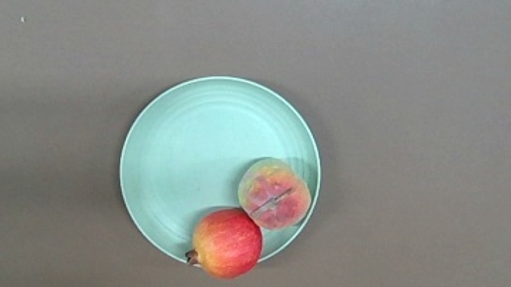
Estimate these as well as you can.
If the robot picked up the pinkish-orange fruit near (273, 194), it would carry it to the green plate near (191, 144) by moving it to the left in the frame.
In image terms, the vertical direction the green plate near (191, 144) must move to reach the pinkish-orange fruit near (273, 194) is down.
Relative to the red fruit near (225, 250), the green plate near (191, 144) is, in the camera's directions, 4.0 centimeters left, 11.5 centimeters up and 2.8 centimeters forward.
